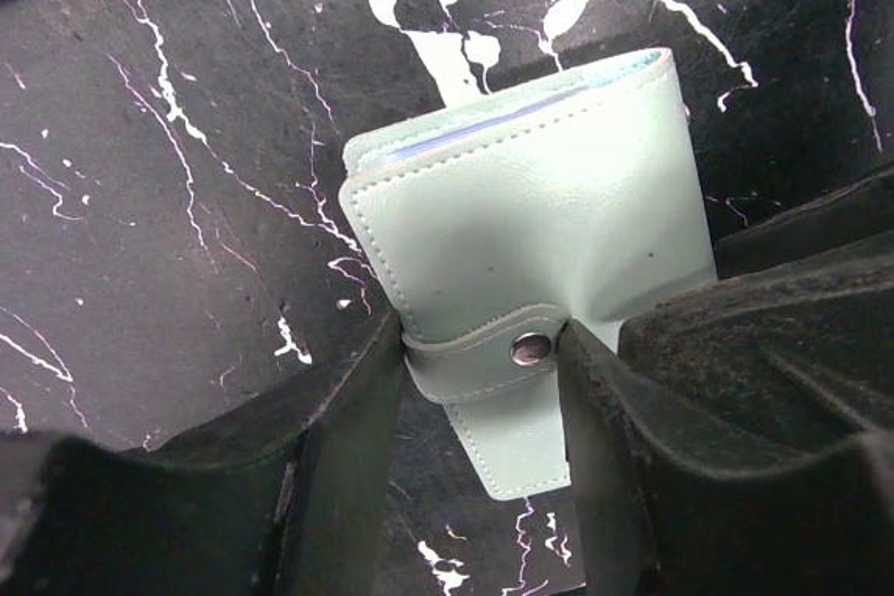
Which is positioned farther from the gripper's fingertips, the card holder at (x=520, y=226) or the strap at (x=460, y=364)? -> card holder
Does the bare metal snap at (x=533, y=346) lie to the left of the gripper? Reply YES or NO. -> NO
